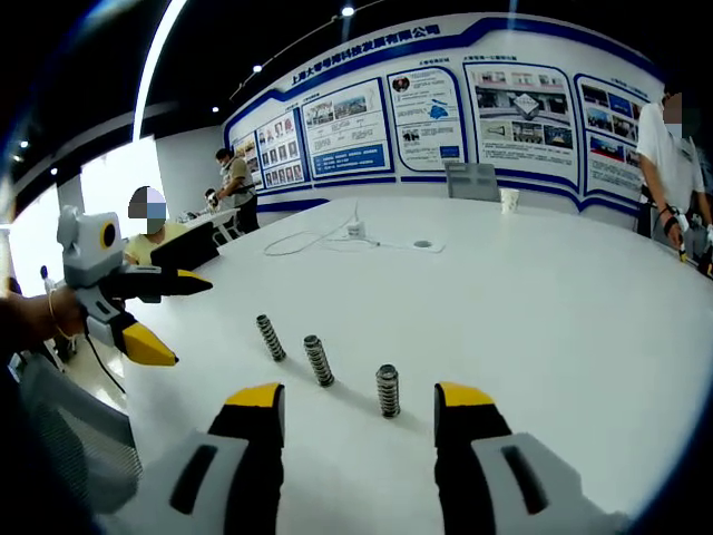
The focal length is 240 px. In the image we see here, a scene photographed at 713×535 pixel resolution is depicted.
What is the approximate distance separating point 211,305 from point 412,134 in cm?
220.8

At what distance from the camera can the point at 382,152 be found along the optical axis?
2171mm

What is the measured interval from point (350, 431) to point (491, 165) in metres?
2.023

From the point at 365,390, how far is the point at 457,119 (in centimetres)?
219.2

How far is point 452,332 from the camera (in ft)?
0.810

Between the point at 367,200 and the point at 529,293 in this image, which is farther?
the point at 367,200

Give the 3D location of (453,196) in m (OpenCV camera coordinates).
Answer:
(0.715, -0.607, 1.626)

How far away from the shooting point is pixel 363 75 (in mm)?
1781

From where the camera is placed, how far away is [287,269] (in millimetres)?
470

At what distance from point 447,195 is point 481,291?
78.46 inches

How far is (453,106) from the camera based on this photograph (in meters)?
1.535

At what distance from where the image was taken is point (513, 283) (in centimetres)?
31.1

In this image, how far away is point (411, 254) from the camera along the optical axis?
1.490 ft

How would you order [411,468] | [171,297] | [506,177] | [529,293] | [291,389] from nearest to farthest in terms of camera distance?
1. [411,468]
2. [291,389]
3. [529,293]
4. [171,297]
5. [506,177]

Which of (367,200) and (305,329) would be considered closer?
(305,329)

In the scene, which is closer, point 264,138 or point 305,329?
point 305,329

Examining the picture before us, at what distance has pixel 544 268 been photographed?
336mm

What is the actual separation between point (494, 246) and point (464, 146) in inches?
69.24

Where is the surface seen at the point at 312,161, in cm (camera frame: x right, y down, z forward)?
(-62.4, -148.6, 273.4)

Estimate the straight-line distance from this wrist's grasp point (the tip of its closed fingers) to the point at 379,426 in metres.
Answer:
0.071

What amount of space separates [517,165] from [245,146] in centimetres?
410.0

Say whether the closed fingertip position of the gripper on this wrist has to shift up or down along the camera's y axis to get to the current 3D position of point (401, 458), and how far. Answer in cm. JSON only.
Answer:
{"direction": "down", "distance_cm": 7.3}

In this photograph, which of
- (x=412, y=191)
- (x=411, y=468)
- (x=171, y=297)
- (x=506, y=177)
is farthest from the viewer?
(x=412, y=191)

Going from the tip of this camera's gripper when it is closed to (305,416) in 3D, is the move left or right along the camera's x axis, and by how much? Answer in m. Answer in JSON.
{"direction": "left", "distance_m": 0.052}

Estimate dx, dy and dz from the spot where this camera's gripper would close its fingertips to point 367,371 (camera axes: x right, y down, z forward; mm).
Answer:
(2, 33, 92)

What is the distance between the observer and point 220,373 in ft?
0.733

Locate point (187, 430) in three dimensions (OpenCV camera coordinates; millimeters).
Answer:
(-173, 155, 146)
